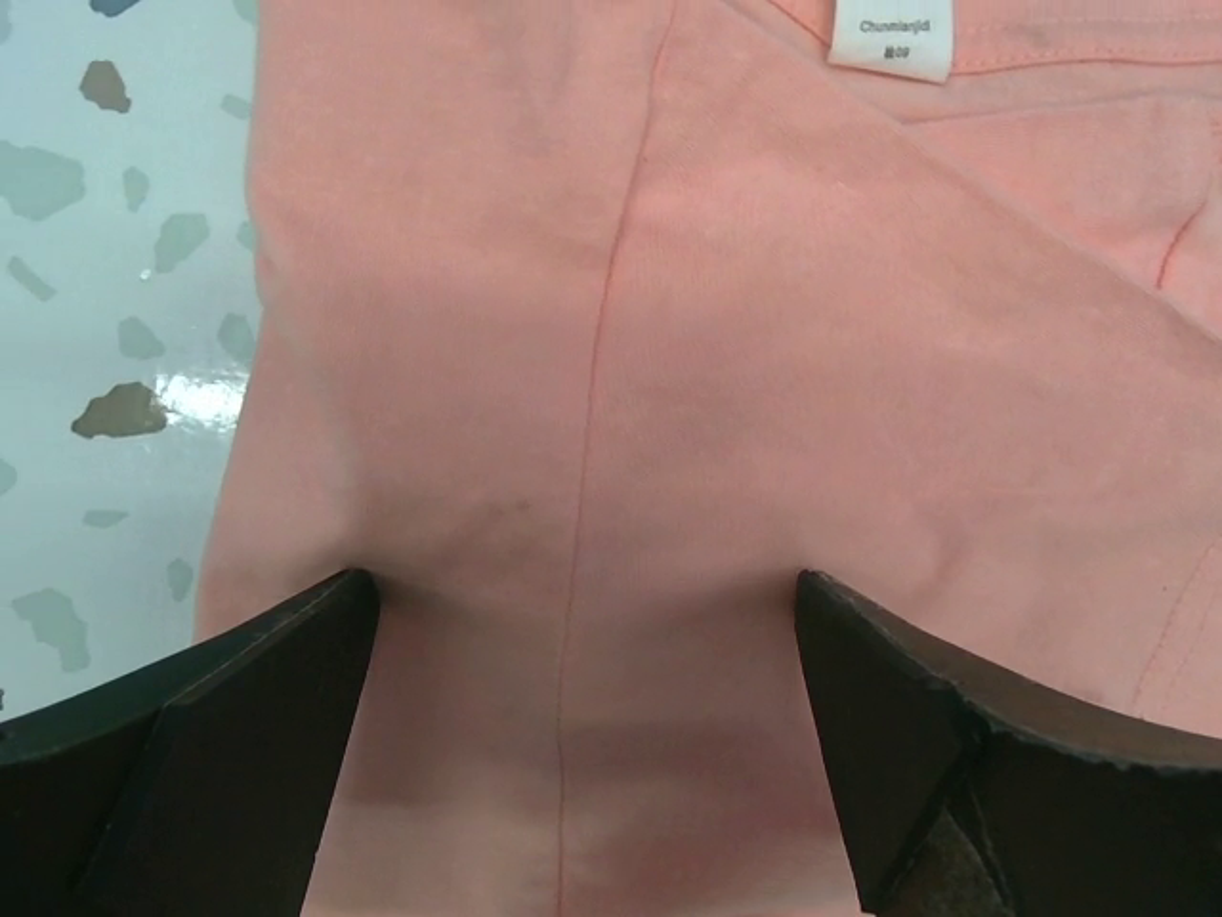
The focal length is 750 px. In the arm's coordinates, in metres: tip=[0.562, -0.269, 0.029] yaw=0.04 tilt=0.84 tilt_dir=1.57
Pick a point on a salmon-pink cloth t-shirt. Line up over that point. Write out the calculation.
Salmon-pink cloth t-shirt: at (669, 314)
Where the gripper would land: (582, 583)
Gap right in the picture ~ 0.017 m
Gap up in the picture ~ 0.055 m
Picture right, in the arm's axes = (cos(yaw), sin(yaw)) = (cos(0.04), sin(0.04)) = (0.999, 0.040)
Picture up, in the arm's axes = (-sin(yaw), cos(yaw)) = (-0.040, 0.999)
Move = gap right * picture right + gap up * picture up = 0.017 * (0.999, 0.040) + 0.055 * (-0.040, 0.999) = (0.015, 0.056) m
Goal = tip + move = (0.562, -0.269) + (0.015, 0.056) = (0.577, -0.213) m
Length of the move = sqrt(0.015**2 + 0.056**2) = 0.058 m
Lined up before the move (within 0.02 m)? 0.058 >= 0.02, so no
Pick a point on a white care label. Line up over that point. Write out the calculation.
White care label: at (884, 37)
Where the gripper would land: (582, 583)
Gap right in the picture ~ 0.063 m
Gap up in the picture ~ 0.114 m
Picture right, in the arm's axes = (cos(yaw), sin(yaw)) = (cos(0.04), sin(0.04)) = (0.999, 0.040)
Picture up, in the arm's axes = (-sin(yaw), cos(yaw)) = (-0.040, 0.999)
Move = gap right * picture right + gap up * picture up = 0.063 * (0.999, 0.040) + 0.114 * (-0.040, 0.999) = (0.058, 0.116) m
Goal = tip + move = (0.562, -0.269) + (0.058, 0.116) = (0.620, -0.153) m
Length of the move = sqrt(0.058**2 + 0.116**2) = 0.130 m
Lined up before the move (within 0.02 m)? 0.130 >= 0.02, so no
